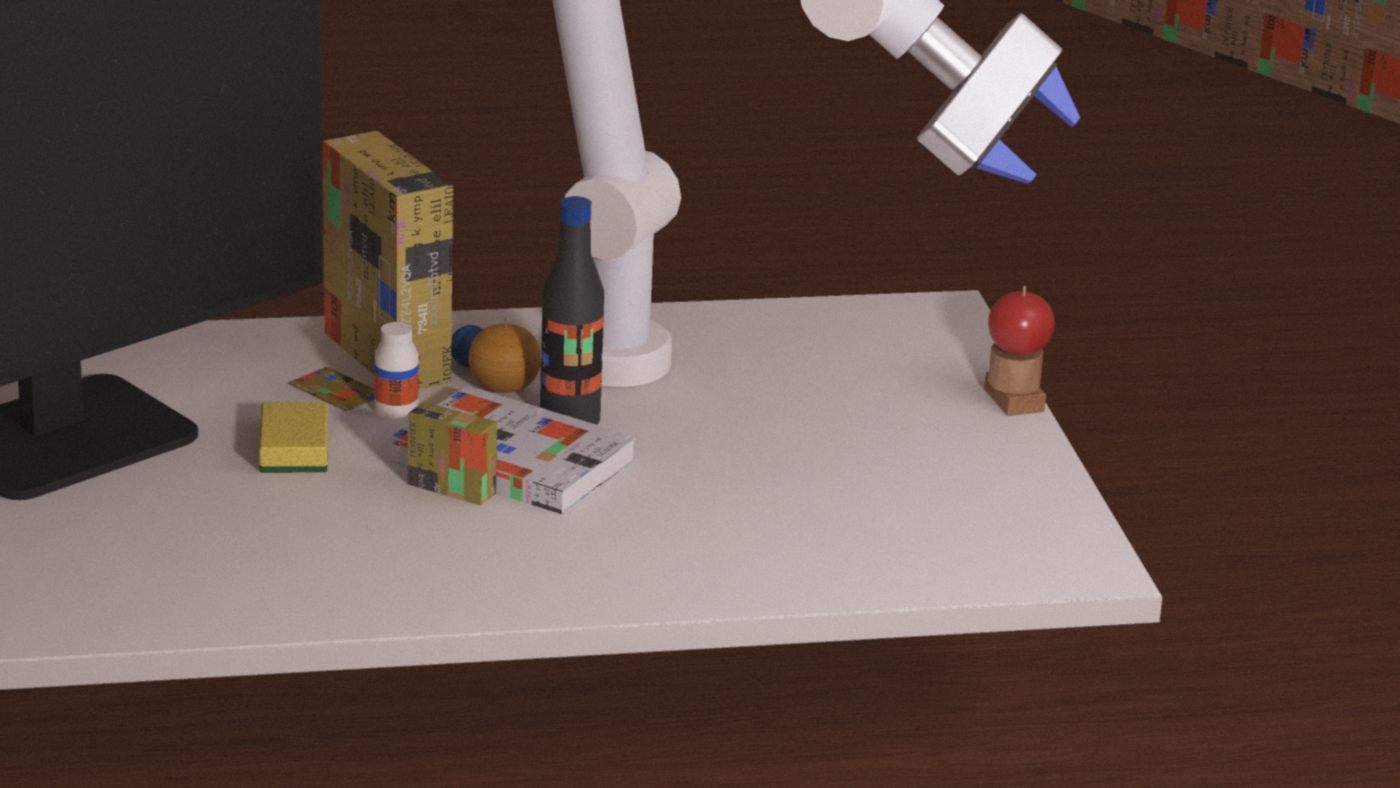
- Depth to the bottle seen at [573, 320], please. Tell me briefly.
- The z-distance from the camera to the bottle seen at [573, 320] is 3.25 m.
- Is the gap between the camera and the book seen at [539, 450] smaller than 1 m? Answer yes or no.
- No.
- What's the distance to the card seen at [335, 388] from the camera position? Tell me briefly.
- The card seen at [335, 388] has a depth from the camera of 3.36 m.
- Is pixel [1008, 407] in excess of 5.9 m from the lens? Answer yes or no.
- No.
